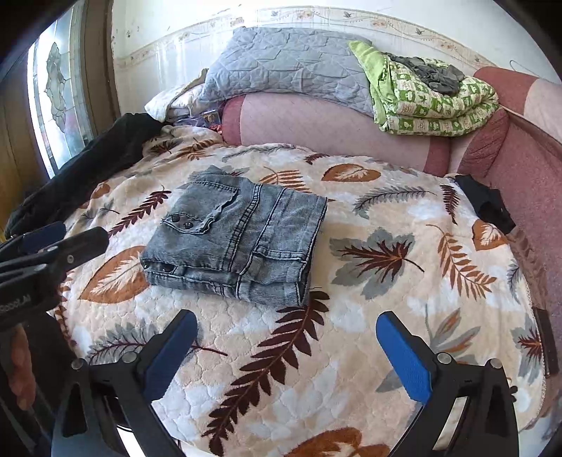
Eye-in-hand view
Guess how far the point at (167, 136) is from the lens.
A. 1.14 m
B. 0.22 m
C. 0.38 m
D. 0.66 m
D. 0.66 m

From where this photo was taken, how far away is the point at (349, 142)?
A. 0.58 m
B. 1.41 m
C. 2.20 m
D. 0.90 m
A. 0.58 m

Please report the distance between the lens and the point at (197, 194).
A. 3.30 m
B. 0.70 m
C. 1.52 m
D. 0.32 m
D. 0.32 m

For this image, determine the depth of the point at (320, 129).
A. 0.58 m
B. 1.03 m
A. 0.58 m

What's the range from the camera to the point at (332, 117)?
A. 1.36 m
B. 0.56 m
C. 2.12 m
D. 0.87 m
B. 0.56 m

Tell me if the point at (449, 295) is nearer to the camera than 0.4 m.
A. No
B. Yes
B. Yes

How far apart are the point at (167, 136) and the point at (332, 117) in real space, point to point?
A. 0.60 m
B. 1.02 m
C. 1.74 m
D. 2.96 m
A. 0.60 m

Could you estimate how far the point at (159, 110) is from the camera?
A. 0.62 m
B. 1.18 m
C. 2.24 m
A. 0.62 m

